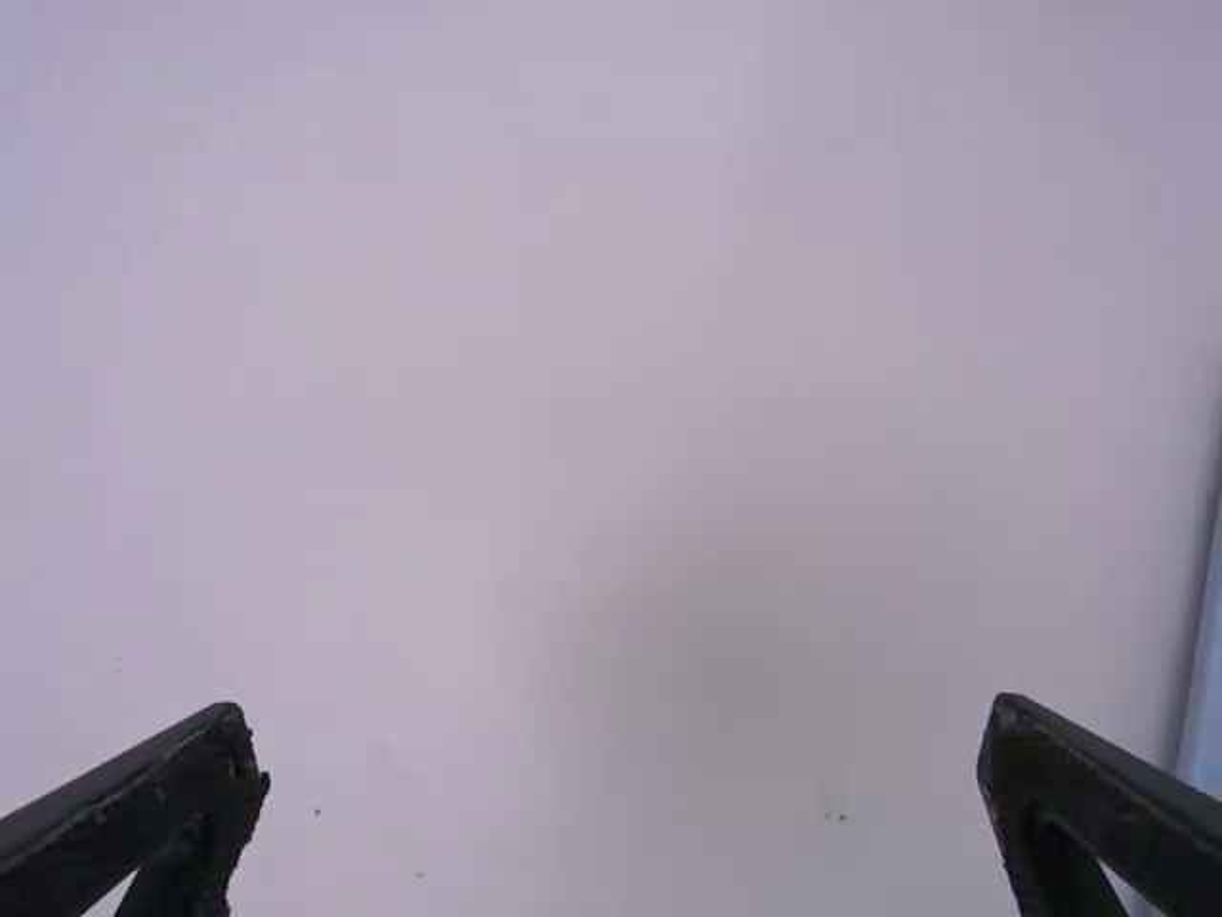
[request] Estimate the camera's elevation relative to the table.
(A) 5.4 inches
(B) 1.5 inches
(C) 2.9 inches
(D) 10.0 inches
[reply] D
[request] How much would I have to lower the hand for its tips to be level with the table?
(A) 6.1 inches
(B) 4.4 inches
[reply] A
